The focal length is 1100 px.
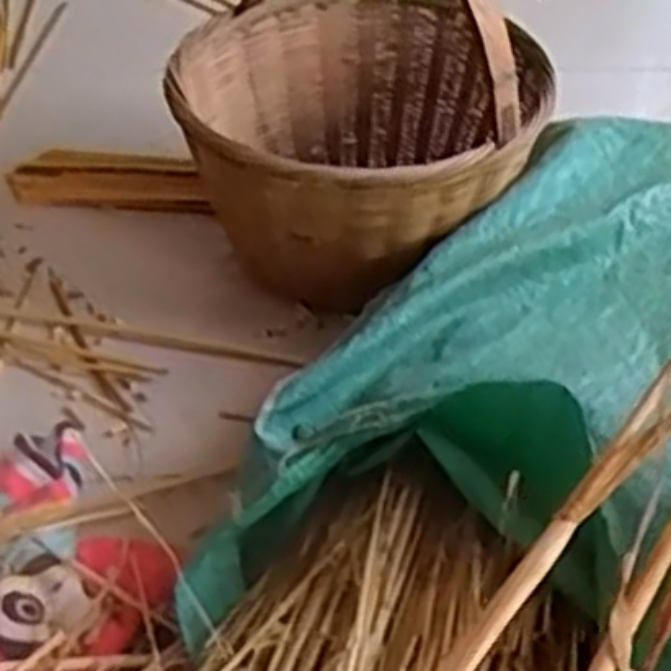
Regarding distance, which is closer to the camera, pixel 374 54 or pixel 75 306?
pixel 75 306

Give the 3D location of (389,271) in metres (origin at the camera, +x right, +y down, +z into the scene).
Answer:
(0.058, -0.069, 1.188)

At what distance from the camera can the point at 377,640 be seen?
0.813 meters

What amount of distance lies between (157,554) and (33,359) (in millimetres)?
304

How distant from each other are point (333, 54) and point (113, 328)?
0.460 m

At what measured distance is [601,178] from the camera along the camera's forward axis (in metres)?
1.173

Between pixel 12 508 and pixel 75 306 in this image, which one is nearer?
pixel 12 508

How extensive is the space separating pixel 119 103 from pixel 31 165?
0.887ft

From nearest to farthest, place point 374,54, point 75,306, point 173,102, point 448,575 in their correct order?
point 448,575 → point 173,102 → point 75,306 → point 374,54

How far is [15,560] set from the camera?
38.07 inches

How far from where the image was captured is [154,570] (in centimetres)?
98.7

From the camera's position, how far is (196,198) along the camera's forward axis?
4.718 feet

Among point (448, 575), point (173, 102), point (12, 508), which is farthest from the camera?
point (173, 102)

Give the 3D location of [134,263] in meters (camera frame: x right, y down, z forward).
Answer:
(-0.238, -0.085, 1.316)

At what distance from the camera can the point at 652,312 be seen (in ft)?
3.478

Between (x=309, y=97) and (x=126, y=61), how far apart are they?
0.409m

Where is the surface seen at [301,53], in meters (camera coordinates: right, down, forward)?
(-0.043, -0.357, 1.390)

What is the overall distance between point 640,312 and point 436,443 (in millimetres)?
305

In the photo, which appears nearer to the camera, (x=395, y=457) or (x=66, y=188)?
(x=395, y=457)

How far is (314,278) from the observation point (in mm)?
1231

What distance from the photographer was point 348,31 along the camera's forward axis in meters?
1.386

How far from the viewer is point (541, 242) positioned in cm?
108.9

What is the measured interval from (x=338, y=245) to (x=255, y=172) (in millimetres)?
140
